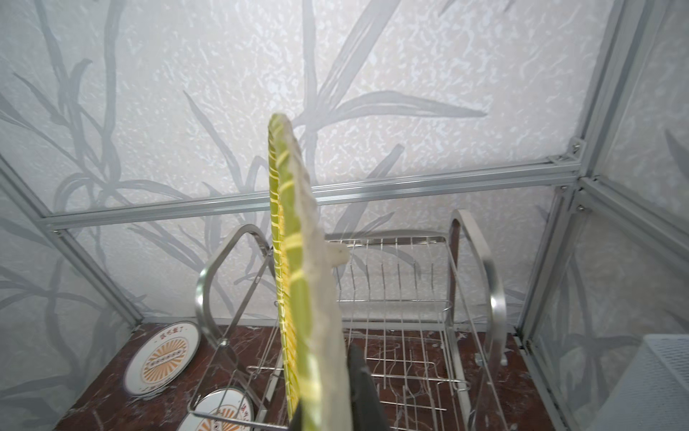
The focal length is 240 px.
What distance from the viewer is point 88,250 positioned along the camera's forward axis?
72.0 cm

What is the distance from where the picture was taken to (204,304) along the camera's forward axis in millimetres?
290

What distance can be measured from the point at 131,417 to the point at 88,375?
0.979 ft

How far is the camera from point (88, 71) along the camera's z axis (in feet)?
1.48

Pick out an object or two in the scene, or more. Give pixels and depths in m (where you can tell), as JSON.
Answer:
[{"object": "yellow woven-look plate", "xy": [298, 280]}, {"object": "steel dish rack", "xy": [409, 299], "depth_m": 0.627}]

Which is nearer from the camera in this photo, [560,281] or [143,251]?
[560,281]

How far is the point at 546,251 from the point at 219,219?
0.70 meters

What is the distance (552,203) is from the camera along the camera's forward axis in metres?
0.43

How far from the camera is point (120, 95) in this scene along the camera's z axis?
1.525ft

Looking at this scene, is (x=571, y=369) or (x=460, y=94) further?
(x=571, y=369)

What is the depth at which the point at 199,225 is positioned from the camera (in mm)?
608

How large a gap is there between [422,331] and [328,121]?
1.712 feet

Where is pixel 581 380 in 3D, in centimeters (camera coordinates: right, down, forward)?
(45.2, 28.1, 44.5)

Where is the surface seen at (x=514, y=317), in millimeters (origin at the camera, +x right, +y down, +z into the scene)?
(436, 230, 592)

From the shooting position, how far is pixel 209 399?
56.9cm

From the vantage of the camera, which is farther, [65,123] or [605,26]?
[65,123]

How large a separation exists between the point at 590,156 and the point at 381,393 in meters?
0.55

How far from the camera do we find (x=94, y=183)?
0.59 meters
